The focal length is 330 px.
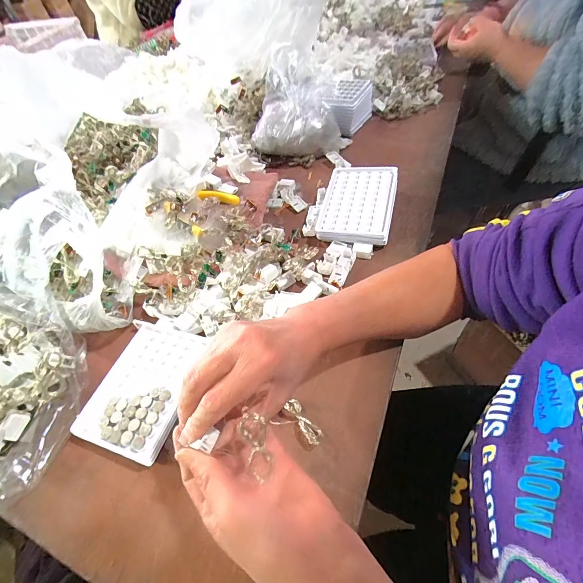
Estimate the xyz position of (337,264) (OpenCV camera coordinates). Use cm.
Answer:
(5.8, -3.5, 42.6)

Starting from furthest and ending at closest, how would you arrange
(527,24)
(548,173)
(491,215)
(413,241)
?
1. (491,215)
2. (548,173)
3. (527,24)
4. (413,241)

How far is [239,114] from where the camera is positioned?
0.67 meters

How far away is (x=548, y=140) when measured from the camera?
27.13 inches

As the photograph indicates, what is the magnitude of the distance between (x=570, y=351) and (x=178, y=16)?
91.1 centimetres

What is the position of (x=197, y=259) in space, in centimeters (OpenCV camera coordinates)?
(-11.9, -4.1, 42.3)

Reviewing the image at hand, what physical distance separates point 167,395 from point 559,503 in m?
0.31

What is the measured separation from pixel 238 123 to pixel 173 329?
1.542 ft

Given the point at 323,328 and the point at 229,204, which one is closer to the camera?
the point at 323,328

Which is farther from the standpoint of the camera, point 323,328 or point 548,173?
point 548,173

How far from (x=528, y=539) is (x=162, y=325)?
0.37m

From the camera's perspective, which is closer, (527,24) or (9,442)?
(9,442)

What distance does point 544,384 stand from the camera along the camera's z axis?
235mm

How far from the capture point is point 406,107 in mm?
631

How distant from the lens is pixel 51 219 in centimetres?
33.0

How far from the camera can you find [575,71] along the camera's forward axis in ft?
1.80

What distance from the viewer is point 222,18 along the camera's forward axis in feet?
2.30

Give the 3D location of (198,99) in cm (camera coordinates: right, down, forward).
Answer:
(-20.4, -42.1, 73.2)

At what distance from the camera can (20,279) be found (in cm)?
40.0

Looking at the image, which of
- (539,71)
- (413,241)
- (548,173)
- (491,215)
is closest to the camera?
(413,241)

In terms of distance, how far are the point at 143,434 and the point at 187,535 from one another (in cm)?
9.4

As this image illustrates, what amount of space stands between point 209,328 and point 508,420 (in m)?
0.30

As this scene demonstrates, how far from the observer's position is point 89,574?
0.888 feet
